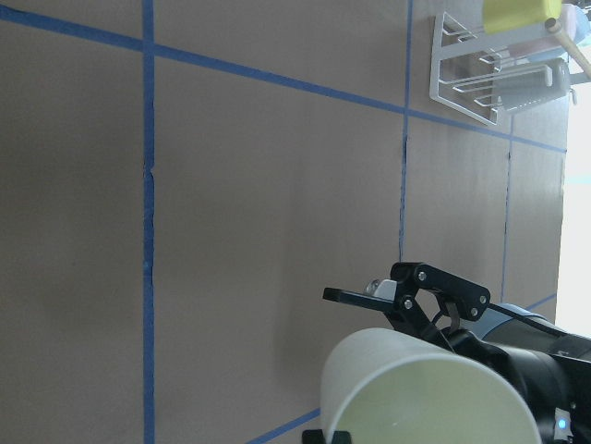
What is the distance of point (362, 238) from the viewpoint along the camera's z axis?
58.1cm

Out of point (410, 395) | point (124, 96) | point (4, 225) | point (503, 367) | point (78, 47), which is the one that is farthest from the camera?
point (124, 96)

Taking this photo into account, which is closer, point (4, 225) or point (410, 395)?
point (410, 395)

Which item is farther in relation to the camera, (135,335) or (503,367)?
(135,335)

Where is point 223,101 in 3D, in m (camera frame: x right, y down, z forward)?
(-0.070, -0.119, 0.416)

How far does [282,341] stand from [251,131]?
23.6 centimetres

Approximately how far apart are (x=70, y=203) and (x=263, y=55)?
242 millimetres

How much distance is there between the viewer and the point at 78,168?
1.085ft

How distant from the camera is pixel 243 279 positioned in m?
0.45

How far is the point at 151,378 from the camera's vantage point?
384 mm

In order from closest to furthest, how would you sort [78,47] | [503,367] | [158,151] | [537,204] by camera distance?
[503,367] → [78,47] → [158,151] → [537,204]

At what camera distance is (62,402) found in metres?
0.33

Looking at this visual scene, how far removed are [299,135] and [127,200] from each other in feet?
0.69

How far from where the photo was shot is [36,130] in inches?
12.19

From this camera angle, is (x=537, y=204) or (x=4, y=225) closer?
(x=4, y=225)

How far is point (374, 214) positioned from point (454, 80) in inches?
11.91

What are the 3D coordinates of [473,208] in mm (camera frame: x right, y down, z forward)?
(333, -30, 807)

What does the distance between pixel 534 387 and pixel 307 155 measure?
0.33m

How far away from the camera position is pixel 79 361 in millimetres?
341

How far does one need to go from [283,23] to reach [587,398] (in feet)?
1.39

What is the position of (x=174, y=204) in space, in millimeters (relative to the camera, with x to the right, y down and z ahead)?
(-109, -18, 388)

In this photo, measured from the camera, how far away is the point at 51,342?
1.069 ft

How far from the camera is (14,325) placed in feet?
1.01
